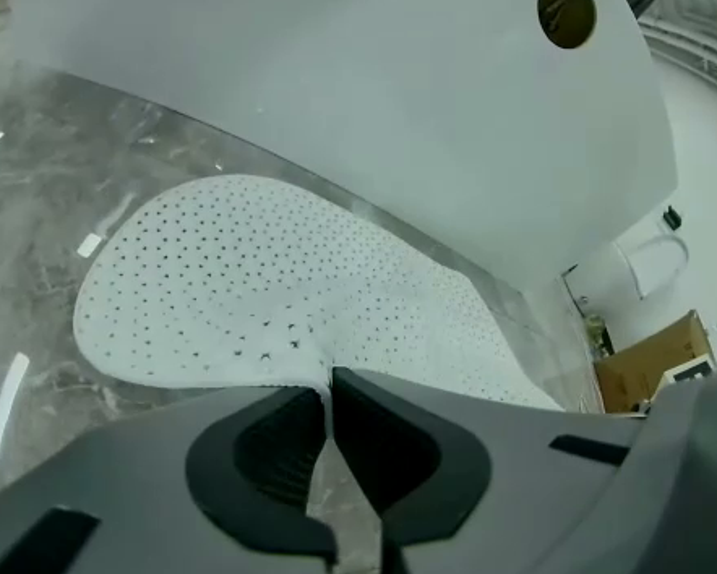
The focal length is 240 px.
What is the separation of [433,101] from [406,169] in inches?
4.92

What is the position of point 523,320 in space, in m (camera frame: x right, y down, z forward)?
(0.457, 0.102, 0.638)

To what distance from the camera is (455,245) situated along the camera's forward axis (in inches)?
22.08

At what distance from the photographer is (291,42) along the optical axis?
221 millimetres

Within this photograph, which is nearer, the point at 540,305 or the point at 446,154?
the point at 446,154

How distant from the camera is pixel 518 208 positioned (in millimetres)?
462

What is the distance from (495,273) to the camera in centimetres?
65.2

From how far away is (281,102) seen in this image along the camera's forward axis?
0.294 metres

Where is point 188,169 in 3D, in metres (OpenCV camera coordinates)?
(-0.226, -0.153, 0.257)

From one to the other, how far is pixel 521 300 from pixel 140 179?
3.021ft

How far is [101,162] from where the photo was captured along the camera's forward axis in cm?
18.1

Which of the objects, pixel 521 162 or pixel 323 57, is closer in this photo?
pixel 323 57

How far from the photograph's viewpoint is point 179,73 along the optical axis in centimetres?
22.8

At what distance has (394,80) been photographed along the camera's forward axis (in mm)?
272

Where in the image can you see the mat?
(279, 286)

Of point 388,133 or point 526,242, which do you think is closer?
point 388,133

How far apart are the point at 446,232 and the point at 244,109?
1.535 feet

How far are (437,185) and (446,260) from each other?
0.550ft
